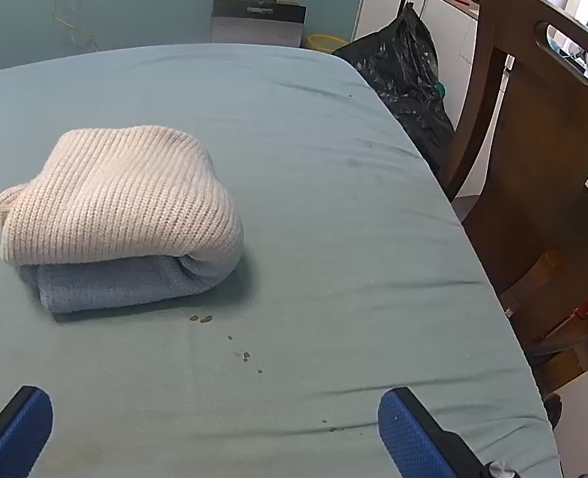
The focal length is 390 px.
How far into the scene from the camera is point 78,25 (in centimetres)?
130.6

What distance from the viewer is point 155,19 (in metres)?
1.442

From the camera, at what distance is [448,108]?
1395 millimetres

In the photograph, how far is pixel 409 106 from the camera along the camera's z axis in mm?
1341

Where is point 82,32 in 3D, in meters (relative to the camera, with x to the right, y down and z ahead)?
(-0.870, -0.964, 1.339)

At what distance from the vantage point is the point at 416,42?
134.9cm

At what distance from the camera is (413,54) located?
135.6 centimetres

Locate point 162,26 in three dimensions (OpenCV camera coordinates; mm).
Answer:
(-539, -992, 1486)

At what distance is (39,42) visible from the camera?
1.271 metres

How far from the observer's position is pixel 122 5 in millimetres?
1330

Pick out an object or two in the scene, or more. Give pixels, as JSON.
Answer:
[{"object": "blue garment", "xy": [115, 284]}, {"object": "folded cream sweater", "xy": [121, 196]}, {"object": "teal bed", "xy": [339, 231]}]
